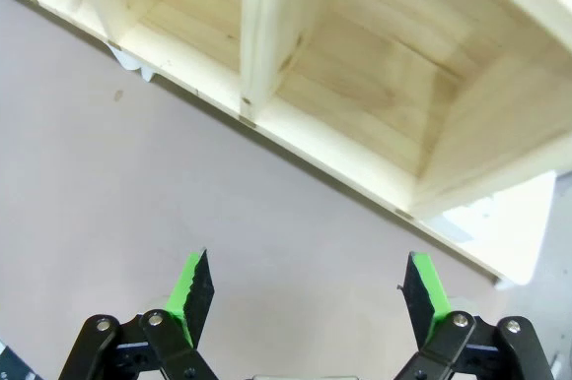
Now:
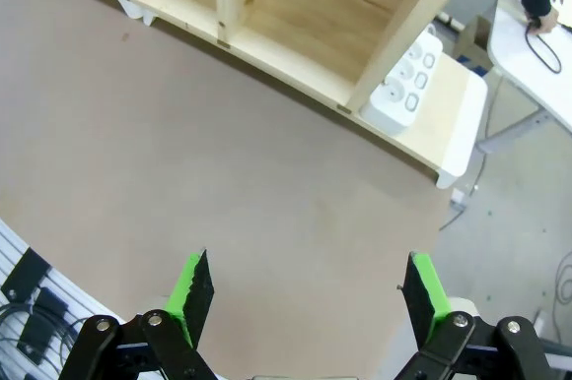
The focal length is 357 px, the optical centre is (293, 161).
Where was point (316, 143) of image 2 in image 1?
[362, 247]
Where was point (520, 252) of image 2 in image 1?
[542, 296]
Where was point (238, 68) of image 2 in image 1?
[264, 145]
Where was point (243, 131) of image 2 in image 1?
[271, 233]
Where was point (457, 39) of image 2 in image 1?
hidden
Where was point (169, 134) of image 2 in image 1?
[175, 235]
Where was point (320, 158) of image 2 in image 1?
[367, 268]
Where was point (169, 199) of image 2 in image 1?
hidden
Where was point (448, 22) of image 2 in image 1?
hidden
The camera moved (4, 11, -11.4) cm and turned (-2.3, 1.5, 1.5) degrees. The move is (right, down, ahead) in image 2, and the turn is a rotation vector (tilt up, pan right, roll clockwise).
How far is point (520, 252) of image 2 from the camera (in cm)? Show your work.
In image 1: (542, 296)
Lens distortion: too large to triangulate
Estimated depth ≈ 152.1 cm
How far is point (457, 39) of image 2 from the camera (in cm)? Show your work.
In image 1: hidden, so can't triangulate
Estimated depth ≈ 177.9 cm
